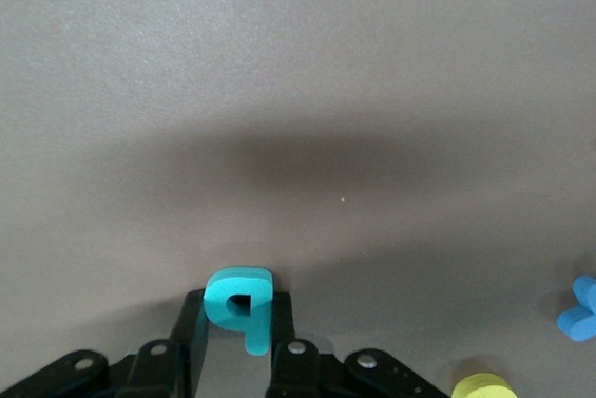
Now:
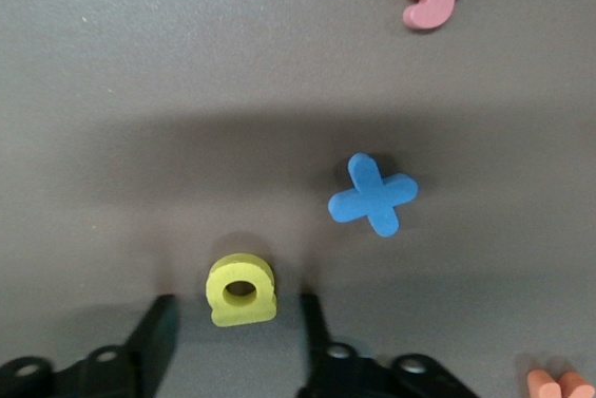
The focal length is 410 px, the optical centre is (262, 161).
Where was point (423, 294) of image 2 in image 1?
out of view
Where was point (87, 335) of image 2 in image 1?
out of view
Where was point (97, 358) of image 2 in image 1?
on the gripper
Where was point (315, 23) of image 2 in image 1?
[538, 175]
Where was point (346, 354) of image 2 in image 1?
on the gripper
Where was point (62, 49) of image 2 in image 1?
[324, 225]
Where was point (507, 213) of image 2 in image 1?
out of view
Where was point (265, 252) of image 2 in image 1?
[502, 371]
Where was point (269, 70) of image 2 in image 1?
[500, 218]
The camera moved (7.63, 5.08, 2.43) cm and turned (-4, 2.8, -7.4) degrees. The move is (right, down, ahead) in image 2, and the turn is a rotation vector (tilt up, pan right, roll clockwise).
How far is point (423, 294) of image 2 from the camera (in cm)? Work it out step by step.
In image 1: out of view, so can't triangulate
Estimated depth ≈ 15.5 cm
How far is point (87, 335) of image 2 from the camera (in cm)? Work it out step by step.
In image 1: out of view, so can't triangulate
Estimated depth ≈ 15.5 cm
